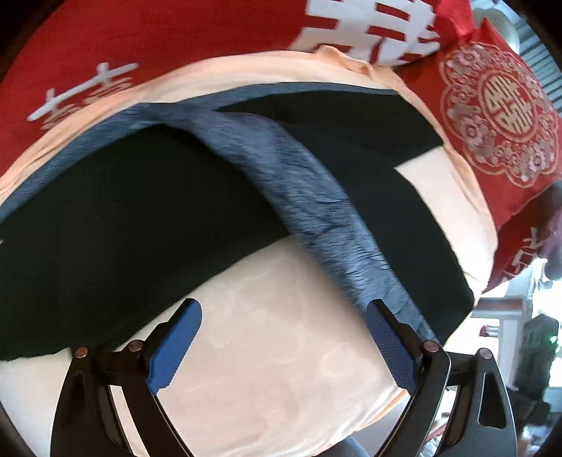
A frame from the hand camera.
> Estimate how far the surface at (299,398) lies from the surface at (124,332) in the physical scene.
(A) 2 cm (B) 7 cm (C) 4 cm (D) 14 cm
(D)
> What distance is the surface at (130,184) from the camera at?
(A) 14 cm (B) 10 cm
(A)
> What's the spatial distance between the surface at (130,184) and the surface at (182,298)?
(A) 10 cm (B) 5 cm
(A)
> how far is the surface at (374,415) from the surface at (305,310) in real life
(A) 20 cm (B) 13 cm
(B)
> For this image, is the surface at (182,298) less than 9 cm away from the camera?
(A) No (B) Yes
(A)
